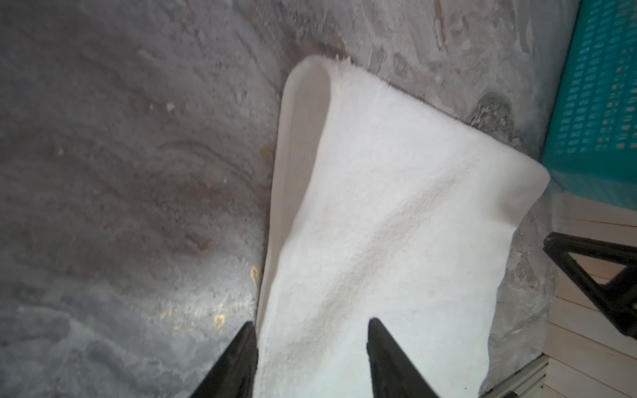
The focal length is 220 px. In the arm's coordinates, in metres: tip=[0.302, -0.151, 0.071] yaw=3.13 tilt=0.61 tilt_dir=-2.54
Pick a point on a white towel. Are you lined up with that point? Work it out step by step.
White towel: pixel (403, 198)
Spot straight below the gripper: (264, 277)
Offset right in the image ~ 0.109 m
Offset up in the image ~ 0.044 m
Image right, in the arm's axes = (cos(yaw), sin(yaw)) = (cos(3.13), sin(3.13)) = (-1.000, 0.012)
Image up, in the arm's axes = (-sin(yaw), cos(yaw)) = (-0.012, -1.000)
Move = offset right * image right + offset up * image up = 0.109 * (-1.000, 0.012) + 0.044 * (-0.012, -1.000) = (-0.110, -0.043) m
Target = tip + move = (0.302, -0.151) + (-0.110, -0.043) = (0.192, -0.194) m
Distance to move = sqrt((-0.110)**2 + (-0.043)**2) = 0.118 m
Lined up (within 0.02 m)? 0.118 >= 0.02, so no
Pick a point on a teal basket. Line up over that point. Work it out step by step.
Teal basket: pixel (576, 145)
Spot straight below the gripper: (264, 277)
Offset right in the image ~ 0.429 m
Offset up in the image ~ 0.096 m
Image right, in the arm's axes = (cos(yaw), sin(yaw)) = (cos(3.13), sin(3.13)) = (-1.000, 0.012)
Image up, in the arm's axes = (-sin(yaw), cos(yaw)) = (-0.012, -1.000)
Move = offset right * image right + offset up * image up = 0.429 * (-1.000, 0.012) + 0.096 * (-0.012, -1.000) = (-0.430, -0.091) m
Target = tip + move = (0.302, -0.151) + (-0.430, -0.091) = (-0.128, -0.242) m
Distance to move = sqrt((-0.430)**2 + (-0.091)**2) = 0.440 m
Lined up to begin with (within 0.02 m)? 0.440 >= 0.02, so no
